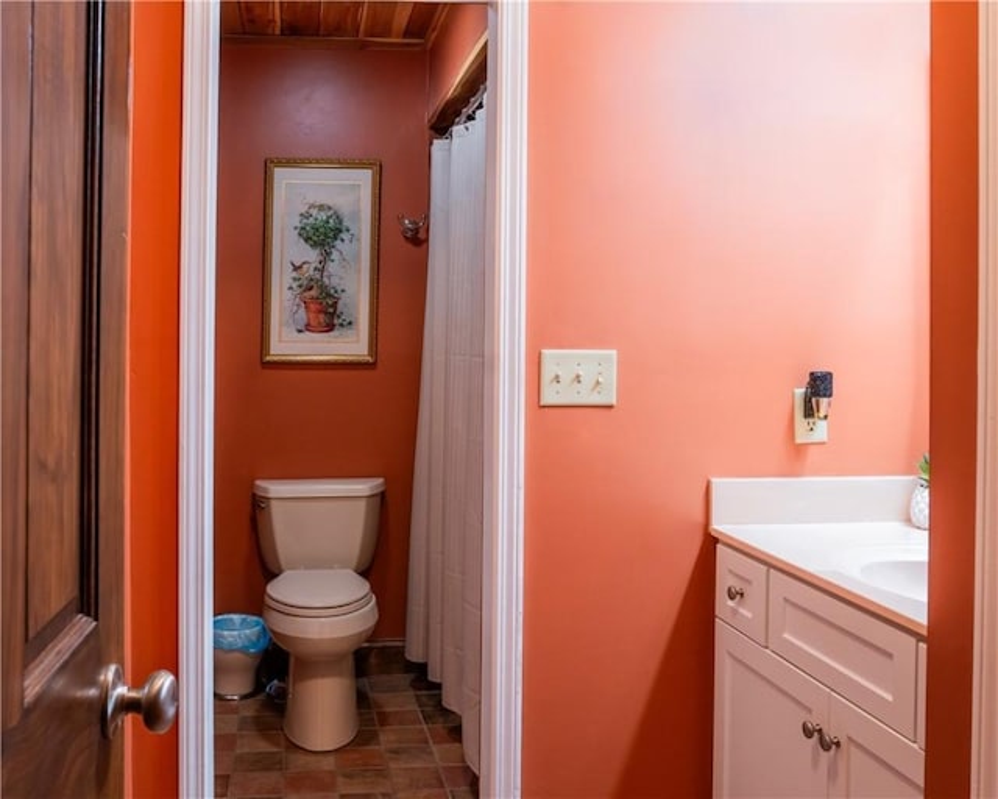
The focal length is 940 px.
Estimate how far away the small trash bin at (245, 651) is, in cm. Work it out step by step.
Edges: (240, 613), (240, 698)
Actual size: about 29.9 cm
Apparent size = 698 - 613 = 85 px
Depth = focal length * actual size / apparent size = 940 * 29.9 / 85 = 330.7 cm
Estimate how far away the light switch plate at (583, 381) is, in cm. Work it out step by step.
Edges: (539, 377), (617, 377)
Actual size: about 16.9 cm
Apparent size = 617 - 539 = 78 px
Depth = focal length * actual size / apparent size = 940 * 16.9 / 78 = 203.7 cm
